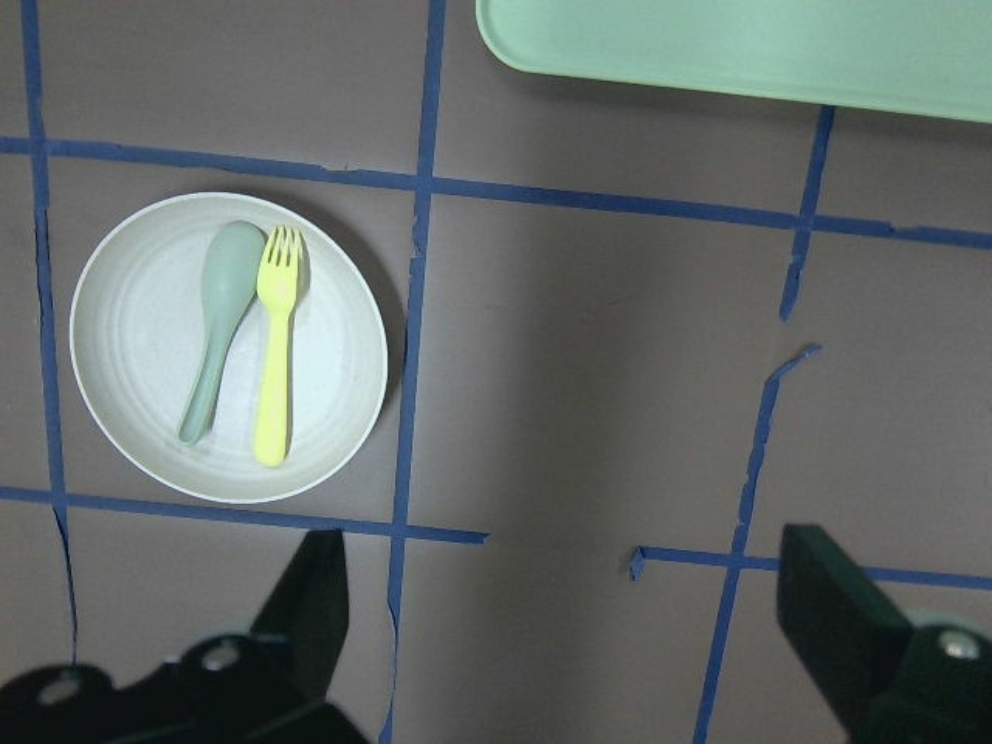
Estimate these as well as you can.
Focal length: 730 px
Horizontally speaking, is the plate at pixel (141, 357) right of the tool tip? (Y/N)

N

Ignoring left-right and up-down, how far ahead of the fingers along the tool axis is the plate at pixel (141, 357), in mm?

313 millimetres

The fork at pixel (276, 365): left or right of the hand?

Left

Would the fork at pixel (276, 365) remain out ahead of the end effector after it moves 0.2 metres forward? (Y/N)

Y

